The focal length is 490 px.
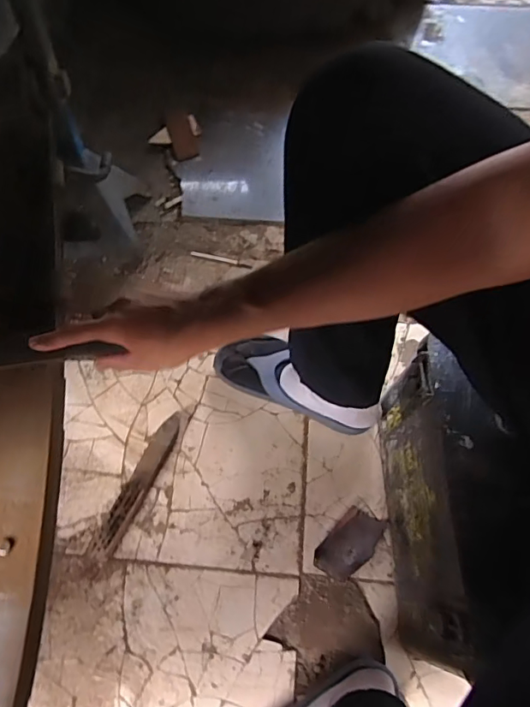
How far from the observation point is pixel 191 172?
0.91 meters

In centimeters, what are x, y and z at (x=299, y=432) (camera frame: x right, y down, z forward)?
(4.9, 12.0, 72.2)

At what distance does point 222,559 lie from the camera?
0.64 metres

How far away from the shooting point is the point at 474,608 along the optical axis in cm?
43.1

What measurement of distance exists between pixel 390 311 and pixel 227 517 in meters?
0.41

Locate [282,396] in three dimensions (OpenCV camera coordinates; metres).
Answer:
(0.024, 0.064, 0.693)

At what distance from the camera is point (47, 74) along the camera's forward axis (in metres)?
0.49

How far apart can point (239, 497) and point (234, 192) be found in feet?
1.72

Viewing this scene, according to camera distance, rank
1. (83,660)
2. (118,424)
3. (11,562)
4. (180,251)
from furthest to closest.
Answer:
(180,251) → (118,424) → (83,660) → (11,562)

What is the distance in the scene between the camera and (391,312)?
37.9 centimetres

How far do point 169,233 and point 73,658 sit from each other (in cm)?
66.6

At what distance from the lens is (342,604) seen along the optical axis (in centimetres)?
63.0

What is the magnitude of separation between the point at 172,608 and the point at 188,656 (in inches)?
2.46

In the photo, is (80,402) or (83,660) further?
(80,402)

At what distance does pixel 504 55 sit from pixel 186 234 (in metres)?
0.69

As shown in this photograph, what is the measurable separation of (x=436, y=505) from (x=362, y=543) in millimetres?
173

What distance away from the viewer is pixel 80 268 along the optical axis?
818 millimetres

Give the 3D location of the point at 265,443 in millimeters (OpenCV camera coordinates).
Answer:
(0, 136, 715)

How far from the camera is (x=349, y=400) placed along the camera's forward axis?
2.095 feet

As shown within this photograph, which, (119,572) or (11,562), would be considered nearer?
(11,562)

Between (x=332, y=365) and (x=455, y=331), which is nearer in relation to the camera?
(x=455, y=331)

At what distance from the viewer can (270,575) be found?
0.64m

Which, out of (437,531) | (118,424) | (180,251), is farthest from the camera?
(180,251)
